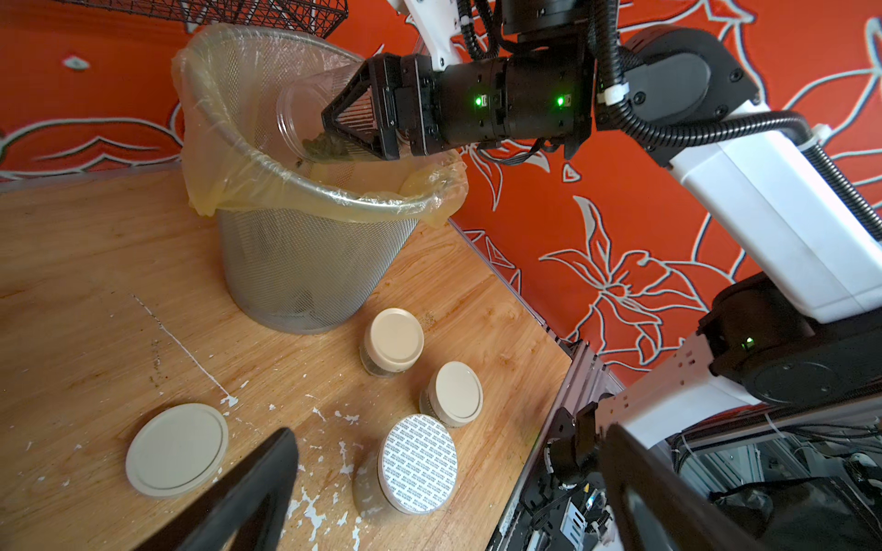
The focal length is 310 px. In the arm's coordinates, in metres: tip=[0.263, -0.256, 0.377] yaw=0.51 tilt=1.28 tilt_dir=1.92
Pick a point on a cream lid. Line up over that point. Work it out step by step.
Cream lid: at (393, 335)
Going straight down, the gripper lands at: (286, 544)
Error right in the picture ~ 0.060 m
Error up in the picture ~ 0.206 m
Picture right, in the arm's axes = (cos(yaw), sin(yaw)) = (cos(0.51), sin(0.51)) = (0.873, 0.488)
Picture up, in the arm's axes = (-sin(yaw), cos(yaw)) = (-0.488, 0.873)
Move = error right * picture right + error up * picture up = 0.060 * (0.873, 0.488) + 0.206 * (-0.488, 0.873) = (-0.048, 0.209) m
New position = tip + move = (0.263, -0.256) + (-0.048, 0.209) = (0.215, -0.047) m
Distance to move = sqrt((-0.048)**2 + 0.209**2) = 0.214 m
Lined up already (within 0.02 m)? 0.214 >= 0.02, so no
